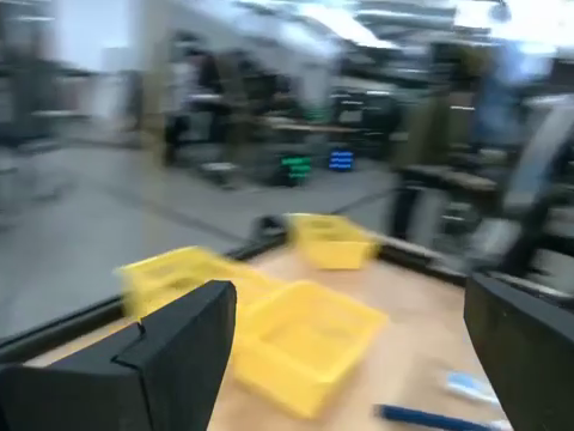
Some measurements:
### how far away is the surface at x=87, y=188 from the surface at x=538, y=169
Report lengths in centimetres. No need to be exact. Use a full sentence.
Going straight from the surface at x=538, y=169 to the surface at x=87, y=188 covers 394 cm.

### the surface at x=173, y=363 further than 3 cm from cam
(yes/no)
Yes.

### Report the point-to-point distance between the surface at x=128, y=234 and the surface at x=414, y=50. Report lengths in centimetres. No need to be exact. Use a full sentence.
The surface at x=414, y=50 lies at a distance from the surface at x=128, y=234 of about 404 cm.

### What's the distance to the surface at x=287, y=19 from the camera position, in centimetres? No need to be exact. Use a full sentence.
From the lens, the surface at x=287, y=19 is about 496 cm away.

### Please report the distance between the lens and the surface at x=87, y=188. Report lengths in centimetres. No need to be exact. Use a full sentence.
The camera is separated from the surface at x=87, y=188 by 371 cm.

### What's the camera depth reading for the surface at x=414, y=50, in centimetres? No need to be exact. Use a full sentence.
Seen from the camera, the surface at x=414, y=50 lies at a depth of 481 cm.

### What's the z-distance of the surface at x=529, y=356 from the camera, in centimetres? No need to be exact. Use a full sentence.
The surface at x=529, y=356 has a depth from the camera of 7 cm.

### Find the distance between the surface at x=128, y=234 and the camera. Report lengths in centimetres. No need to be exact. Use a full sentence.
From the lens, the surface at x=128, y=234 is about 286 cm away.

